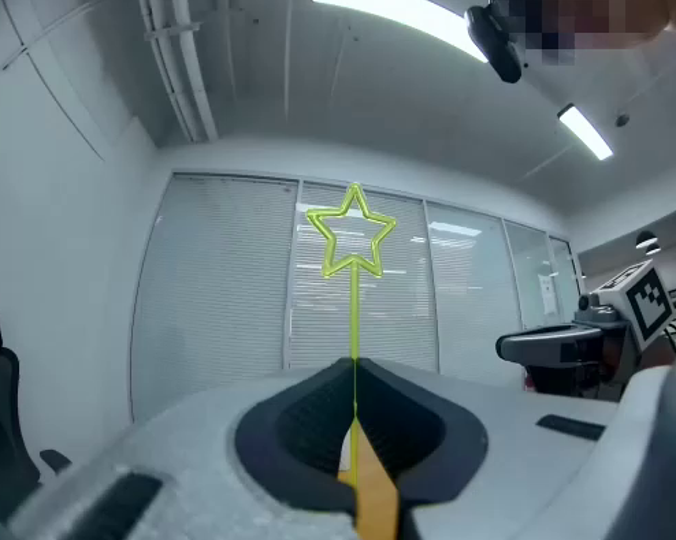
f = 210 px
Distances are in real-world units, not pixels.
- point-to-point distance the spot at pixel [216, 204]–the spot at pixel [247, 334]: 0.9 metres
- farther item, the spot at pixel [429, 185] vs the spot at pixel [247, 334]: the spot at pixel [429, 185]
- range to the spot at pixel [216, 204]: 1.4 metres
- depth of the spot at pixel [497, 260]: 1.7 metres
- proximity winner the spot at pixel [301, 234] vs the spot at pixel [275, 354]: the spot at pixel [275, 354]
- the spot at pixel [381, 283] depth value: 1.4 metres
